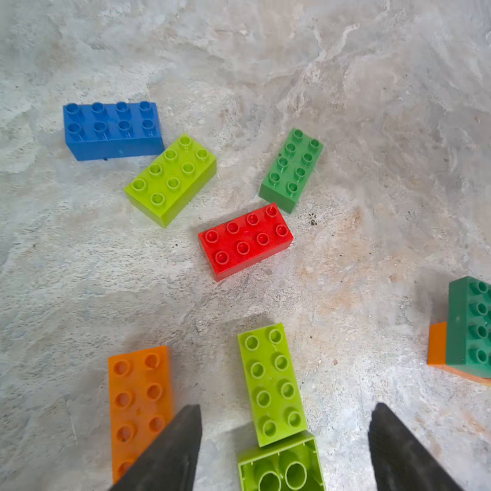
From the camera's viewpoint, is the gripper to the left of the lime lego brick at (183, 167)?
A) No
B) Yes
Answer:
A) No
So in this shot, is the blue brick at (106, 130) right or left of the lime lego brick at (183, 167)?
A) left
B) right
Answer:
A) left
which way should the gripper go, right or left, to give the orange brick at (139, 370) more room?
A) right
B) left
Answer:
A) right
